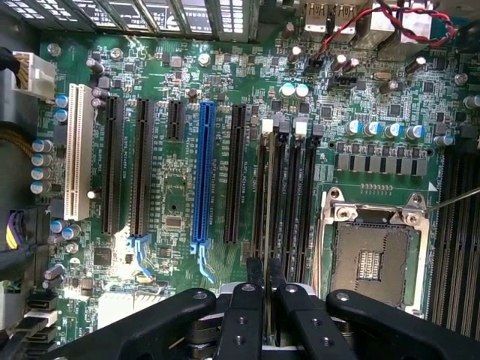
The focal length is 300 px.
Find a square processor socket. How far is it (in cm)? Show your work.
Pixel: (371, 259)
Edges: (334, 258), (405, 267)
Span in the image = √((405 - 334)² + (267 - 258)²) = 72 px
Physical span ≈ 4.9 cm
Depth = focal length · physical span / span in the image = 300 · 4.9 / 72 = 20.4 cm
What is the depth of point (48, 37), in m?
0.191
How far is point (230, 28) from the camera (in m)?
0.175
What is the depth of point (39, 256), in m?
0.188
